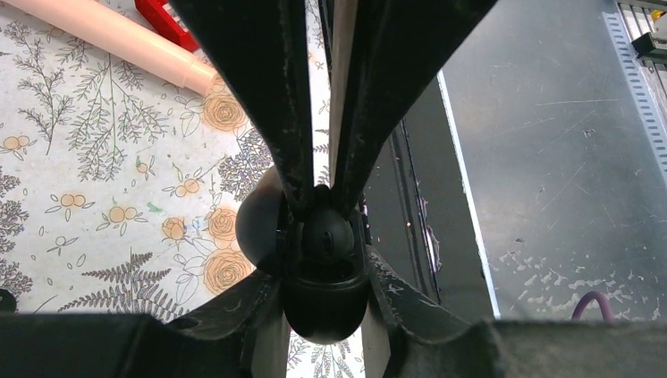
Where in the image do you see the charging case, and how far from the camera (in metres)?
(326,302), 0.099 metres

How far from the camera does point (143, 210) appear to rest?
30.9cm

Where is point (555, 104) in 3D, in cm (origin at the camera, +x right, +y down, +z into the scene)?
(29.3, -11.1, 50.6)

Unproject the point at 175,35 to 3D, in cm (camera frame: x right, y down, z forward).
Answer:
(-13.8, -13.4, 33.4)

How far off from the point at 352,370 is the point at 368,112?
30.7cm

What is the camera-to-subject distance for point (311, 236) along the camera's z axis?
10.0 cm

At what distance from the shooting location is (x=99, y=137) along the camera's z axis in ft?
1.03

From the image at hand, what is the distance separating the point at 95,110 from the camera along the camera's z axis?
12.58 inches

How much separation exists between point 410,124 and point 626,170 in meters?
0.33

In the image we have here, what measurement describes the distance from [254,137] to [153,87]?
0.323 feet

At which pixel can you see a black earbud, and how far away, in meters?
(326, 236), 0.099 meters

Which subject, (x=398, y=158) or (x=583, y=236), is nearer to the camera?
(x=398, y=158)

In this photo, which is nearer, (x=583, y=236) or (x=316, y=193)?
(x=316, y=193)

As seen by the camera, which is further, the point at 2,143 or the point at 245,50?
the point at 2,143

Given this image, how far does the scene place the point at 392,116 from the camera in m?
0.07

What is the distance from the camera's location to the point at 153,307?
29.1 centimetres

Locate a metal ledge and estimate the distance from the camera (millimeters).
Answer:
(559,154), 480 millimeters

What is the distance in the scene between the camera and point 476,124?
449 millimetres

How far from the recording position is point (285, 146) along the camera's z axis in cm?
7.6

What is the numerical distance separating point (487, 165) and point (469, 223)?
0.08m
